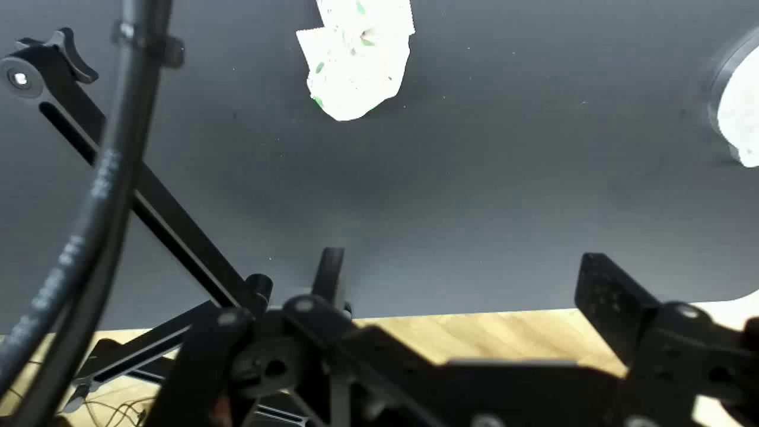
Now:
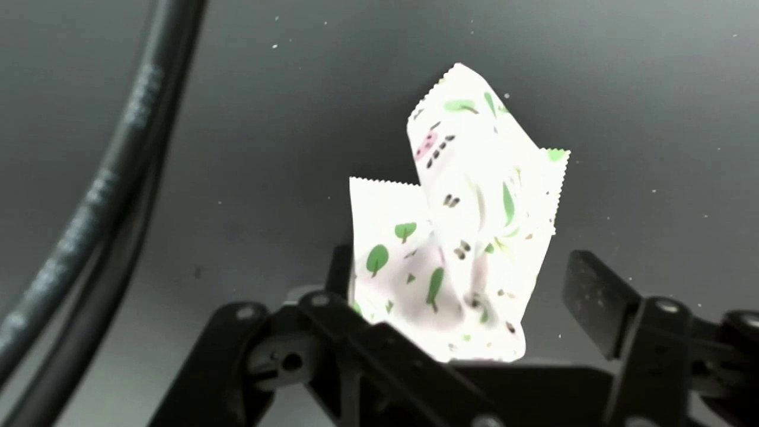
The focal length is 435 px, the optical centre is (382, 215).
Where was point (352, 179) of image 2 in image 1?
[298, 33]
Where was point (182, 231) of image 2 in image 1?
[218, 93]
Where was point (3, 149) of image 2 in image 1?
[114, 72]
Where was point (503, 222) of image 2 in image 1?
[359, 17]
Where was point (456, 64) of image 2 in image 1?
out of view
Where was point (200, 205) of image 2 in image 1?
[223, 74]
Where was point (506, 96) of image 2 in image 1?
out of view
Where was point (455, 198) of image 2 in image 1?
[332, 10]
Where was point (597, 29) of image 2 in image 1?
out of view
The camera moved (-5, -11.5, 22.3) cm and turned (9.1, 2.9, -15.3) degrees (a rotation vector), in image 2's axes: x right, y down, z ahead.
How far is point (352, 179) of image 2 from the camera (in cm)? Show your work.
Match in image 1: (298, 33)
Lens distortion: small
Corrected for the turn = (298, 33) rotated by (-9.1, -2.9, 15.3) degrees = (320, 90)
Disparity in y = 90 − 179 = -89 px
Pixels from centre = 90 − 215 = -125 px
Depth = (focal length × move down − pixels from centre × move ahead) ÷ disparity = (435 × (-11.5) − (-125) × 22.3) ÷ (-89) = (-5002.5 − (-2787.5)) ÷ (-89) = -2215 ÷ (-89) = 24.9 cm
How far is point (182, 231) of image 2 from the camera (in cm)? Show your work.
Match in image 1: (218, 93)
Lens distortion: small
Corrected for the turn = (218, 93) rotated by (-9.1, -2.9, 15.3) degrees = (228, 122)
Disparity in y = 122 − 231 = -109 px
Pixels from centre = 122 − 215 = -93 px
Depth = (focal length × move down − pixels from centre × move ahead) ÷ disparity = (435 × (-11.5) − (-93) × 22.3) ÷ (-109) = (-5002.5 − (-2073.9)) ÷ (-109) = -2928.6 ÷ (-109) = 26.9 cm
